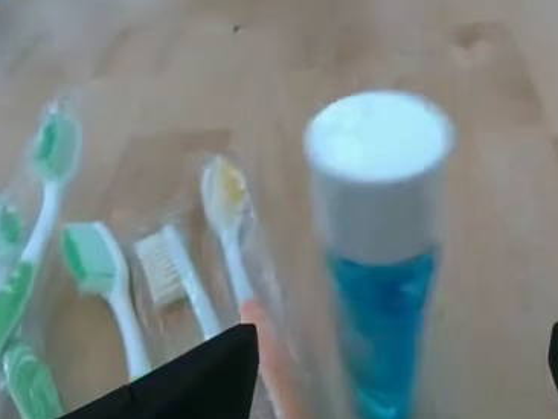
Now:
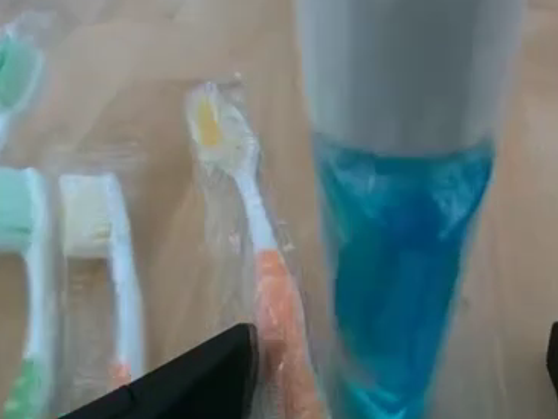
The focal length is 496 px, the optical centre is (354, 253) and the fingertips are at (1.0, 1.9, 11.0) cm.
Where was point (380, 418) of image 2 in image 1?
[378, 409]
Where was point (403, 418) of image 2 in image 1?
[395, 411]
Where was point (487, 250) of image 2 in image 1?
[451, 267]
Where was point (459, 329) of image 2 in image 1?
[436, 334]
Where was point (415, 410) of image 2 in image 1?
[404, 406]
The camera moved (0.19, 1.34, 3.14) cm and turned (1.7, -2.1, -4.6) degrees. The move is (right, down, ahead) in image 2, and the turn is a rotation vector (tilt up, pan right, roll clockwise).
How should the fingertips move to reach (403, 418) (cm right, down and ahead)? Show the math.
In image 1: (395, 411)
Lens distortion: small, but there's too little parallax to triangulate reliably
Depth ~ 9.1 cm
Right of the camera = (x - centre x) * depth / focal length = (403 - 354) * 9.1 / 496 = 0.9 cm
Down from the camera = (y - centre y) * depth / focal length = (418 - 253) * 9.1 / 496 = 3.0 cm
From the fingertips = (right, down, depth) - fingertips = (0.9, 3.0, 9.1) - (1.0, 1.9, 11.0) = (-0.1, 1.1, -1.9) cm
Would closing now pinch that exact spot? yes
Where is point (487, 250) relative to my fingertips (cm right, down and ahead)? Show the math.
In image 1: (451, 267)
Lens distortion: small
Corrected for the turn = (451, 267) rotated by (-1.7, 2.1, 4.6) degrees = (468, 290)
Parallax in y = 290 - 250 = 40 px
Pixels from centre = 290 - 253 = 37 px
Depth = (focal length * move down - pixels from centre * move ahead) / parallax = (496 * 1.34 - 37 * 3.14) / 40 = (664.64 - 116.18) / 40 = 548.46 / 40 = 13.7 cm
Right of the camera = (x - centre x) * depth / focal length = (487 - 354) * 13.7 / 496 = 3.7 cm
Down from the camera = (y - centre y) * depth / focal length = (250 - 253) * 13.7 / 496 = -0.1 cm
From the fingertips = (right, down, depth) - fingertips = (3.7, -0.1, 13.7) - (1.0, 1.9, 11.0) = (2.7, -2.0, 2.7) cm
Would closing now pinch that exact spot? no
